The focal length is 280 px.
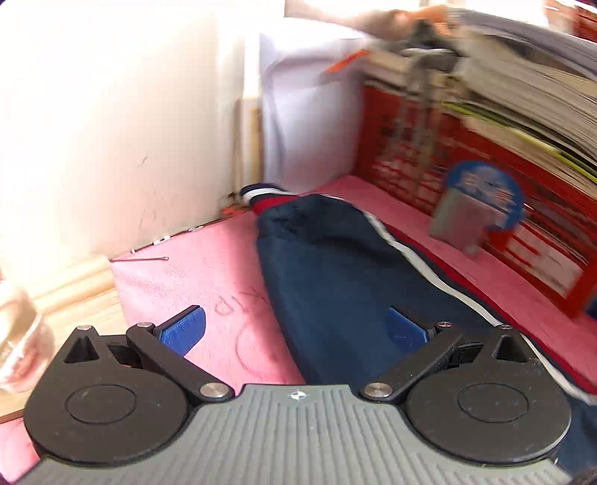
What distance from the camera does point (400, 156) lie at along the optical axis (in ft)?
1.053

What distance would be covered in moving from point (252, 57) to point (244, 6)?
53 mm

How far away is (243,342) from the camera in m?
0.152

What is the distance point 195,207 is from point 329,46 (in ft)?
0.724

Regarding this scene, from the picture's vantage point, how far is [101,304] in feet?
0.478

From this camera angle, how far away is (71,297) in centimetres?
14.0

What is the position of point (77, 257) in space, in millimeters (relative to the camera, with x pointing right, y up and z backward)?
(-172, -13, -168)

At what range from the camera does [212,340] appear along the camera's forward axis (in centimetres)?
15.0

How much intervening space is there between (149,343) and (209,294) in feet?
0.333

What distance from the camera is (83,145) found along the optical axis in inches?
6.17

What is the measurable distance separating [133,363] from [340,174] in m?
0.328

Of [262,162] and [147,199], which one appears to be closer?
[147,199]

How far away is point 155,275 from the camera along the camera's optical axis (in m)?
0.185

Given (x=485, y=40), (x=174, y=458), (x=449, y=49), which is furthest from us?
(x=449, y=49)

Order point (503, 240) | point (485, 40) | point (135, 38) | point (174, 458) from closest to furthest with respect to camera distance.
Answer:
point (174, 458) < point (135, 38) < point (485, 40) < point (503, 240)

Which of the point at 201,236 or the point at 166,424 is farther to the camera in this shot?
the point at 201,236

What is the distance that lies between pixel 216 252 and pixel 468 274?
0.224 metres

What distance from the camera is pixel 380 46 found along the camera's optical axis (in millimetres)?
265

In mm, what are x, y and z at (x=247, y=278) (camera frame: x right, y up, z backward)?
(-36, -26, -194)

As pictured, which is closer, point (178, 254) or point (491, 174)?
point (178, 254)

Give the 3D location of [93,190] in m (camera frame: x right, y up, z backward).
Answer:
(-0.164, 0.040, -0.177)

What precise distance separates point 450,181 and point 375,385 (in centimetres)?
29.1

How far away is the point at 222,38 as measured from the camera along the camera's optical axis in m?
0.182
